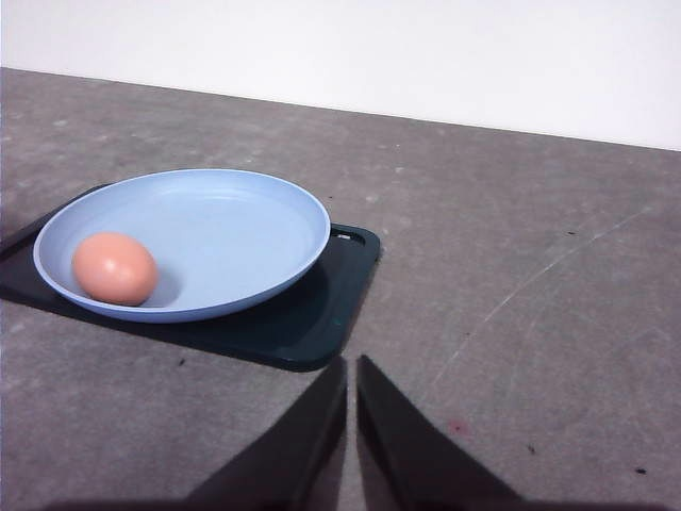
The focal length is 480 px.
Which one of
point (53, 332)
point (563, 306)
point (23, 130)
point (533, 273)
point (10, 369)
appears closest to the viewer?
point (10, 369)

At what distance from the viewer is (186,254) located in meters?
0.36

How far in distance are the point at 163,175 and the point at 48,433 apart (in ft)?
0.78

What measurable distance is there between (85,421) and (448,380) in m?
0.19

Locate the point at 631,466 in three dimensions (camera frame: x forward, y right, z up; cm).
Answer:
(24.0, 14.0, -10.6)

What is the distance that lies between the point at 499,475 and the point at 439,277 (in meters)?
0.16

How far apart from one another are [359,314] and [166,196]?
20.4 centimetres

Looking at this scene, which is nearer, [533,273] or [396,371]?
[396,371]

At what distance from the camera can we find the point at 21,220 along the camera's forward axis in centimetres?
39.8

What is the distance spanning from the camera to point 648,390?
284 mm

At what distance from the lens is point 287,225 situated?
388mm

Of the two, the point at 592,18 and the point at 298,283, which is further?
the point at 592,18

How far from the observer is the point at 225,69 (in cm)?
72.8

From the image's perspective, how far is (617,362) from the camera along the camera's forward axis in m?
0.30

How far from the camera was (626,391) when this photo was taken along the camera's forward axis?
282mm

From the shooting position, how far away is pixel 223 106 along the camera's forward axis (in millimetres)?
696

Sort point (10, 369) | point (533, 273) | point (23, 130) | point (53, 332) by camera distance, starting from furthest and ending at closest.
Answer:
point (23, 130), point (533, 273), point (53, 332), point (10, 369)

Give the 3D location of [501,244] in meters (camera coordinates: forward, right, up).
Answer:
(0.416, 0.131, 0.009)

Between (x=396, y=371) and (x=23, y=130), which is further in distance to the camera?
(x=23, y=130)

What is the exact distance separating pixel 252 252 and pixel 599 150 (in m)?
0.50

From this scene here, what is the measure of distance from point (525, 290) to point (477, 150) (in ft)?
0.97

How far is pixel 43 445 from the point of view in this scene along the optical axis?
22.9 centimetres

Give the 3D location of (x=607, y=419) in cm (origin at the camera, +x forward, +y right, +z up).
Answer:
(26.4, 14.0, -9.0)
